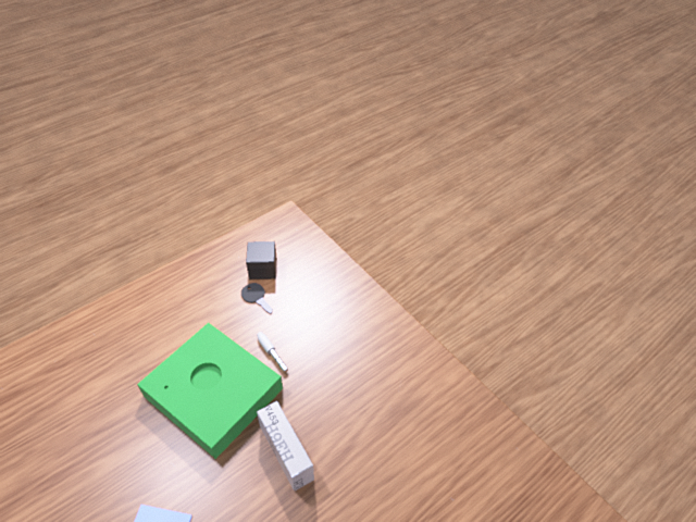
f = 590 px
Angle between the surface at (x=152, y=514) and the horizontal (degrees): 0
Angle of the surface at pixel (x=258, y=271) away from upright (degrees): 0
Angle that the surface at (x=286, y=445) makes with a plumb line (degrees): 90
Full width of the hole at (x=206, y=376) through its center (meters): 0.03
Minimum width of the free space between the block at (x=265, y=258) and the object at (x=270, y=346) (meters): 0.08
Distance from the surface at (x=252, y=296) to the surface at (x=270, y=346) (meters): 0.08
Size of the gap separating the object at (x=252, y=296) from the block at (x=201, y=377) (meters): 0.06
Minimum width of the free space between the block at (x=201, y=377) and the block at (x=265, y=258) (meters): 0.08
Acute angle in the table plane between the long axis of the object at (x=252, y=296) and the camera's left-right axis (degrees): 50
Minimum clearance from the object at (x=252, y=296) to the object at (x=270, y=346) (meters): 0.03
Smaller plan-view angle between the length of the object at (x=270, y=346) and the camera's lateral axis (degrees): 54
